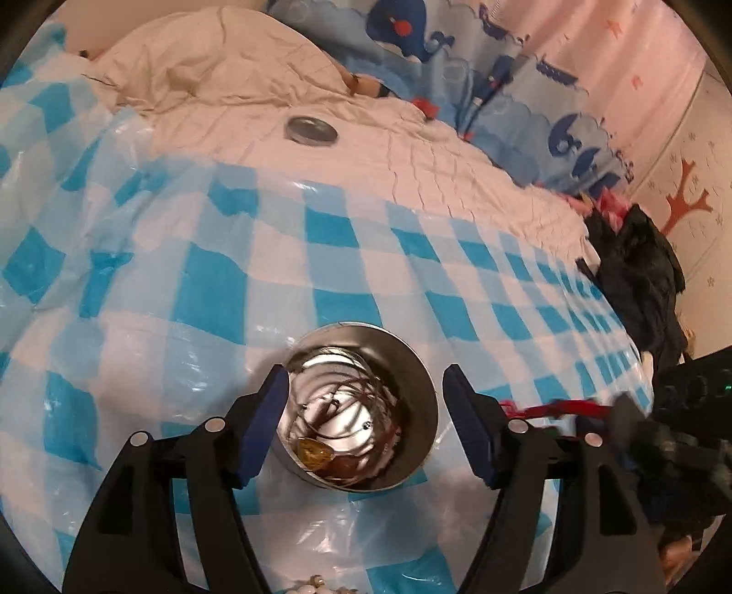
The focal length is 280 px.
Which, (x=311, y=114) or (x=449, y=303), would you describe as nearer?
(x=449, y=303)

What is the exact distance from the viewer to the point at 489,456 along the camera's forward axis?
6.5cm

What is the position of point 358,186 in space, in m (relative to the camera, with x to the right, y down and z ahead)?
(-0.007, -0.158, 0.381)

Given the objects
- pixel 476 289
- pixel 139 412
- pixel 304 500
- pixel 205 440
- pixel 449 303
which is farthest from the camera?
pixel 476 289

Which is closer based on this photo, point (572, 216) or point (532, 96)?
point (532, 96)

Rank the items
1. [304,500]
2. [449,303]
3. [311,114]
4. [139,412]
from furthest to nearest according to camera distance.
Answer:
1. [311,114]
2. [449,303]
3. [304,500]
4. [139,412]

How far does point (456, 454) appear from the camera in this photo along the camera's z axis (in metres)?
0.173

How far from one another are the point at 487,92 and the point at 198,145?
859 mm

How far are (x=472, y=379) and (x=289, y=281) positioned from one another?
172 mm

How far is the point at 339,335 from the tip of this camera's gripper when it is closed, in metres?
0.044

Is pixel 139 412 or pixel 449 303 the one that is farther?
pixel 449 303

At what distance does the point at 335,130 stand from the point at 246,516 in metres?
0.579

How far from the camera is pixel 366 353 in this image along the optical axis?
7.36 inches

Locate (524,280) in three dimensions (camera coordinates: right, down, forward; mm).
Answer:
(267, -27, 412)

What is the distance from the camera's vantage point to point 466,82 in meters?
0.670

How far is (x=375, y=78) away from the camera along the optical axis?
2.243 ft

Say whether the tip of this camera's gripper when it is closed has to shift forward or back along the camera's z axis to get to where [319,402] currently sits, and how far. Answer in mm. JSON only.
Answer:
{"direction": "forward", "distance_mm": 37}

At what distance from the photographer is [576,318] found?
16.51 inches

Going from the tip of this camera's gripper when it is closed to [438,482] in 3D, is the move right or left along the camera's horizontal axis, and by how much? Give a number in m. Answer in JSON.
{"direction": "right", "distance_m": 0.052}

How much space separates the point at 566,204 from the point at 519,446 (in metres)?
1.159

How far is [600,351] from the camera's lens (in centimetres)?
38.2

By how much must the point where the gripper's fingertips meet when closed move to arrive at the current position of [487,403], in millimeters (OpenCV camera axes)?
(43, 2, -46)

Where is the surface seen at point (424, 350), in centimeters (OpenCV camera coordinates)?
(5.3, 4.6, 23.6)

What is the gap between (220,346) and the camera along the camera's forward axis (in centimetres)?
15.3

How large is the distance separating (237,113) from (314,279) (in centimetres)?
40.3

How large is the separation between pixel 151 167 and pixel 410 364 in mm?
261

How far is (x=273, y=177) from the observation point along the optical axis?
0.290 metres
